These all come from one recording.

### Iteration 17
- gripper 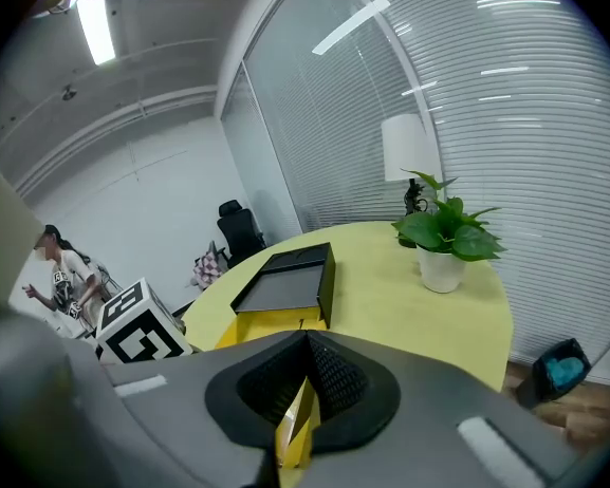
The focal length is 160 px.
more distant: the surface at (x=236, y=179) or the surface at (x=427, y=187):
surface at (x=236, y=179)
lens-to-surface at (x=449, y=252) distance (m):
0.20
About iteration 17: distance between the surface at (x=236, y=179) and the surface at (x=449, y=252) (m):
2.52

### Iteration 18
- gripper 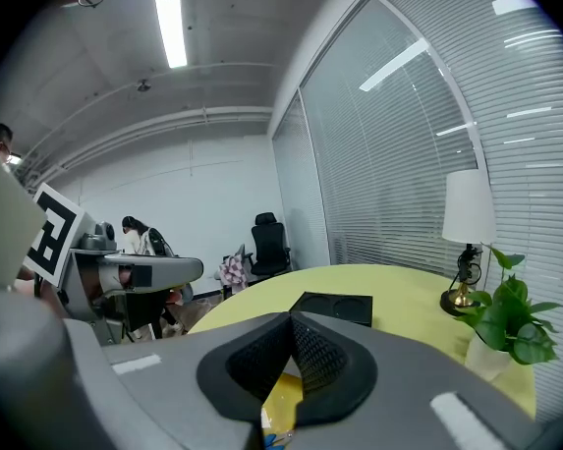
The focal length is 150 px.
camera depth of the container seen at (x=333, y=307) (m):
0.32
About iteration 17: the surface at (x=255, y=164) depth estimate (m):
1.58
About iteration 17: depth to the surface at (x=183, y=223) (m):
1.90
